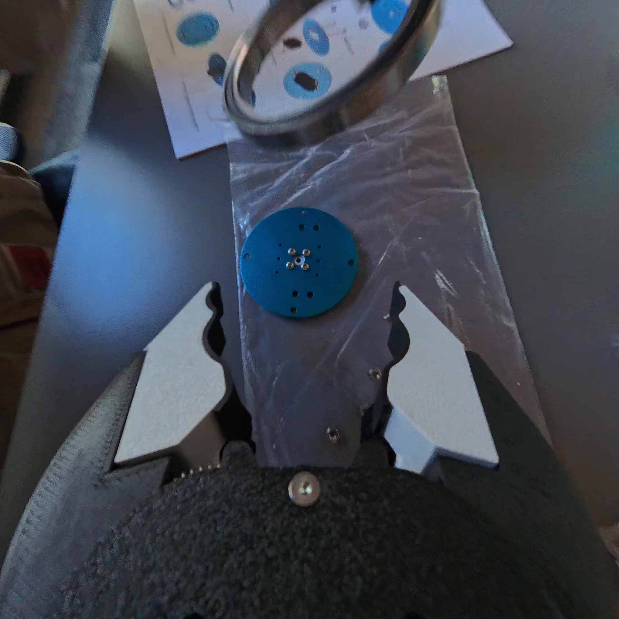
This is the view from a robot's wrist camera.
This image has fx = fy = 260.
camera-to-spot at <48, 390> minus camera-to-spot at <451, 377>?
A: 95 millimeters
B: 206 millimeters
A
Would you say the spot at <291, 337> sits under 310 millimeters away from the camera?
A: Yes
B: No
A
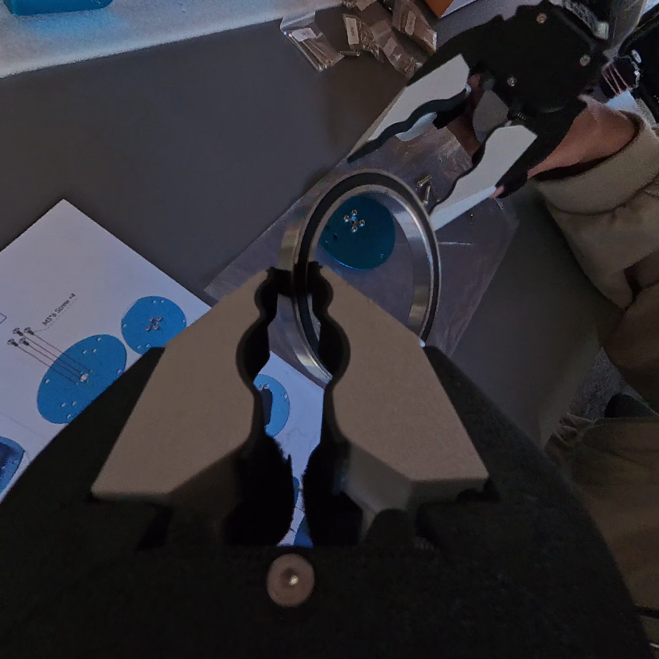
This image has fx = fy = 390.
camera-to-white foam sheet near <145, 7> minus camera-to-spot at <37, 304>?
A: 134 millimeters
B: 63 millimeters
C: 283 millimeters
B
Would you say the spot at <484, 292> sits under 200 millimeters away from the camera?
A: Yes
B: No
B
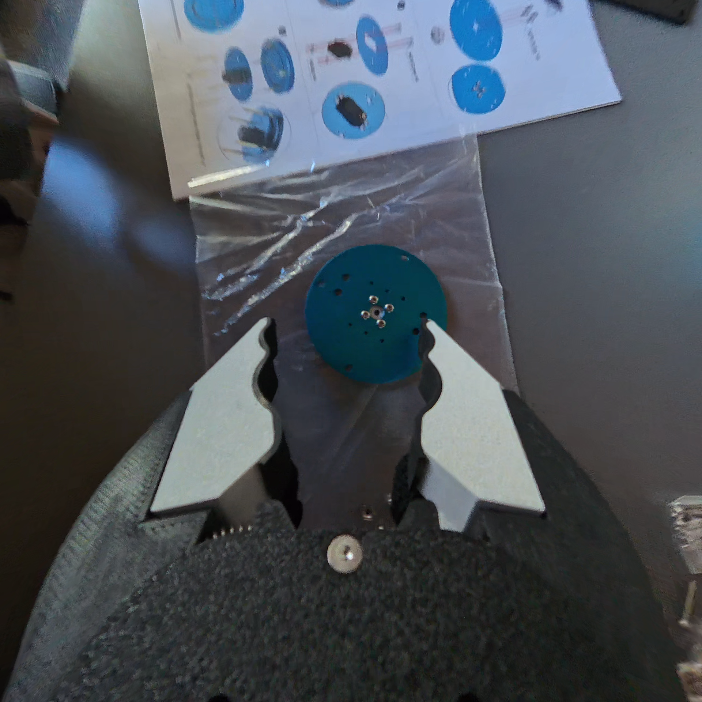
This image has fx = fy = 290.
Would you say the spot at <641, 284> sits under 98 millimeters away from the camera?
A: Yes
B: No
B
